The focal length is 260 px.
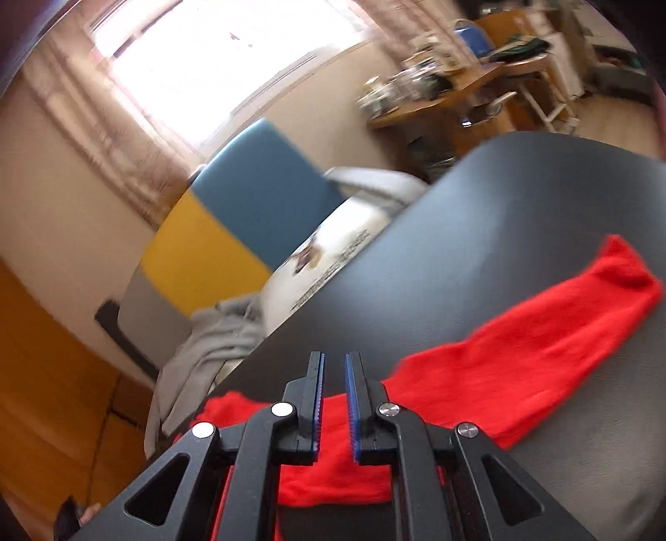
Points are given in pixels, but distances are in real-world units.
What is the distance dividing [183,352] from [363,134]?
1.21 meters

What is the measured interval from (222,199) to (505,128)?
1.08 metres

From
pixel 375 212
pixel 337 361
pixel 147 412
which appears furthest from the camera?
pixel 147 412

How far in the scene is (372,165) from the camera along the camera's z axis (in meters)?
1.11

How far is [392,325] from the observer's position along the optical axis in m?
0.28

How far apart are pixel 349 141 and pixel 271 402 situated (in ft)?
3.70

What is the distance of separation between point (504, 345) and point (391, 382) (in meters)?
0.11

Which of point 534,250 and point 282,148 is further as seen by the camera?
point 282,148

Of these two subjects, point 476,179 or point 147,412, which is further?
point 147,412

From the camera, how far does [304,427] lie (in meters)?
0.08

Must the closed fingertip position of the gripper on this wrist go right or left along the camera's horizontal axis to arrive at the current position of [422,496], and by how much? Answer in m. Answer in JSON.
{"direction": "right", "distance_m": 0.020}

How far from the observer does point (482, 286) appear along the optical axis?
0.23 m

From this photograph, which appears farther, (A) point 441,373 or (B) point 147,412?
(B) point 147,412

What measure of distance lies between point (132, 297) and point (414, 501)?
4.029 feet

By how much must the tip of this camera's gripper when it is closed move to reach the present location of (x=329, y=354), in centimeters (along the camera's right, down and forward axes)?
(-0.6, 4.4, 19.2)

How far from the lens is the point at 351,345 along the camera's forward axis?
0.998ft

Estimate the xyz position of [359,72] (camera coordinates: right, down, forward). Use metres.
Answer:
(0.130, -1.051, 0.884)

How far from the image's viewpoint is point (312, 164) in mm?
811

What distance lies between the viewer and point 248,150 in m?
0.76

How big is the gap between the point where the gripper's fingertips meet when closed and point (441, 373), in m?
0.12

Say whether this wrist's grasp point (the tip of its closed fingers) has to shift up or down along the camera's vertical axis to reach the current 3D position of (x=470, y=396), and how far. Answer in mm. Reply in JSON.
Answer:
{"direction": "down", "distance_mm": 49}

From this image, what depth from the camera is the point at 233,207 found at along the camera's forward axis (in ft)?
2.64

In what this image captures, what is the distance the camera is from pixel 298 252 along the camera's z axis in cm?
73.5

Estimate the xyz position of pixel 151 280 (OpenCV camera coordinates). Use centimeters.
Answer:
(-73.5, -4.6, 85.0)

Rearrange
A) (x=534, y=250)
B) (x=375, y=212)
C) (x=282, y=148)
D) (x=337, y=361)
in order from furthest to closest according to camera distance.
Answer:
(x=282, y=148) > (x=375, y=212) > (x=337, y=361) > (x=534, y=250)

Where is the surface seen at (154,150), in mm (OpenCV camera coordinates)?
(-681, -543, 689)

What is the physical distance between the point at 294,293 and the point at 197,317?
0.45 metres
